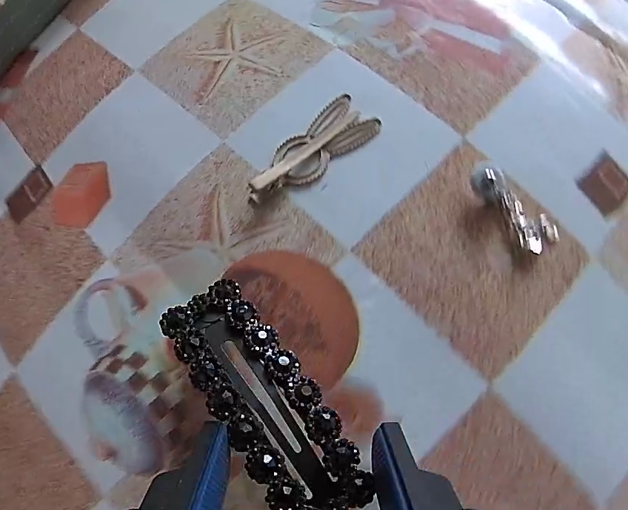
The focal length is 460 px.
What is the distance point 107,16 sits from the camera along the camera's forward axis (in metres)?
0.207

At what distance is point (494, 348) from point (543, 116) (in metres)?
0.098

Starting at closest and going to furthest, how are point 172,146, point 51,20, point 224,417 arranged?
point 224,417 → point 172,146 → point 51,20

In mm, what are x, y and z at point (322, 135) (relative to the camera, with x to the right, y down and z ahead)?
(3, -45, 167)

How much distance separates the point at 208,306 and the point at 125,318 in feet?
0.166

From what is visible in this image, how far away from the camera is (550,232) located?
0.151 metres

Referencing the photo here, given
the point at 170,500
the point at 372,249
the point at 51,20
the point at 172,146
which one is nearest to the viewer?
the point at 170,500

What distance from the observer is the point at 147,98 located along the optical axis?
18.4 cm

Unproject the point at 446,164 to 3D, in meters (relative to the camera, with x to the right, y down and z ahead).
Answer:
(0.048, -0.034, 0.162)

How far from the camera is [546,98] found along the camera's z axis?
0.167 meters

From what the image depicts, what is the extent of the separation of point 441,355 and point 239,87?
0.429 feet

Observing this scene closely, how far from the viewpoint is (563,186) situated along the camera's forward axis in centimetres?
15.5

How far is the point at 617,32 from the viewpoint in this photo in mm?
175

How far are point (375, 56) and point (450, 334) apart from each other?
0.117m

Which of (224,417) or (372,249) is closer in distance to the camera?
(224,417)

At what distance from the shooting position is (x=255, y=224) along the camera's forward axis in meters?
0.162

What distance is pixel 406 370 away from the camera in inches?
5.62

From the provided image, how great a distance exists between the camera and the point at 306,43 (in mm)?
184

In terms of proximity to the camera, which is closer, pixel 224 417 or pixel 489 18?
pixel 224 417

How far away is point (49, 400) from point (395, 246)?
0.474ft

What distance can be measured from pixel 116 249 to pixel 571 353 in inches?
6.79

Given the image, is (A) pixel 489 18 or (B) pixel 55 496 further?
(A) pixel 489 18

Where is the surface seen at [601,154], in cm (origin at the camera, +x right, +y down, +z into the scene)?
(11.7, -4.6, 15.8)
